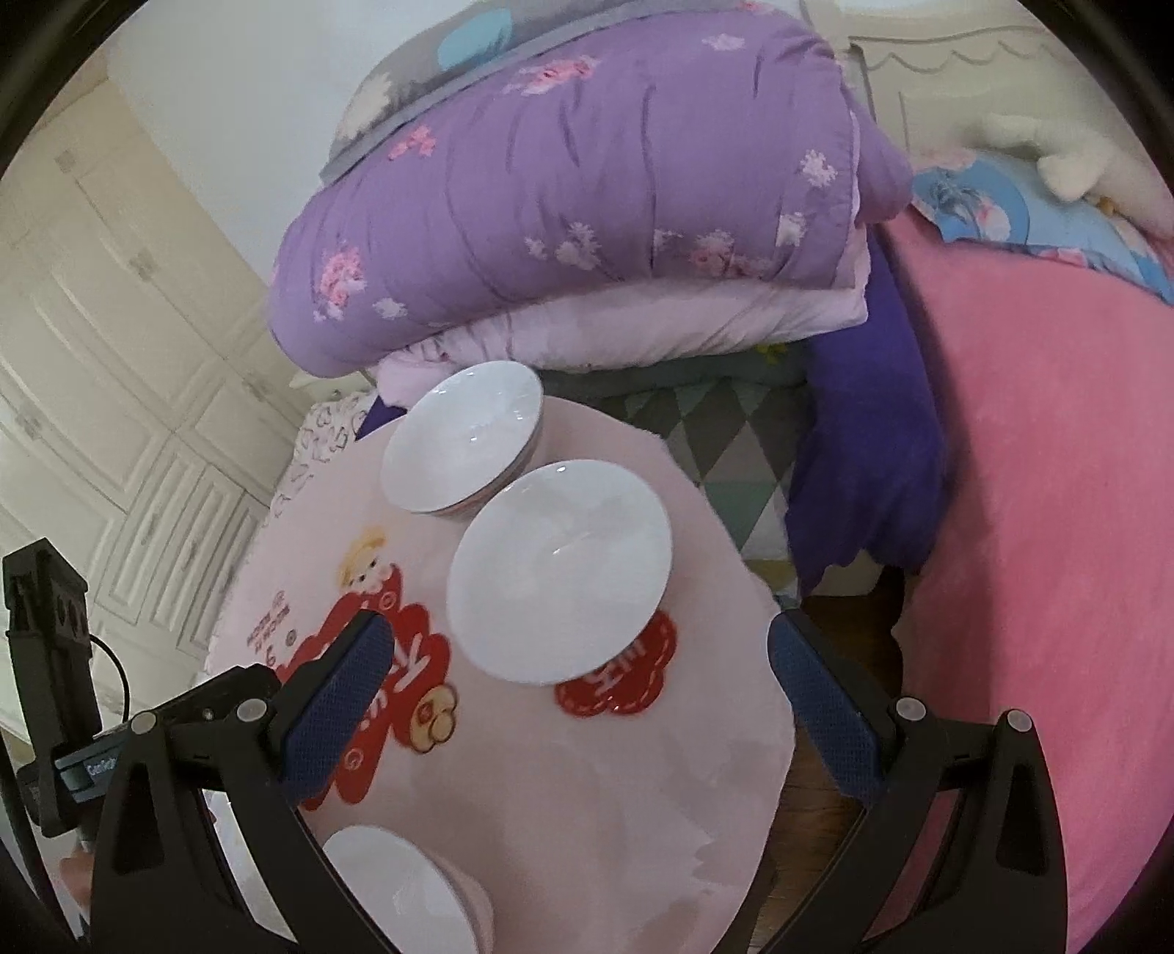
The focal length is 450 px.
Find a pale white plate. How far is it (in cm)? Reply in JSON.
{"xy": [560, 571], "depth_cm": 24.7}
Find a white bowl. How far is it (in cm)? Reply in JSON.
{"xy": [470, 432], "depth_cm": 32.6}
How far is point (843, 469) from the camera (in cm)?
42.1
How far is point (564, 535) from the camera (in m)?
0.252
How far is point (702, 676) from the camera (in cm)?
20.5
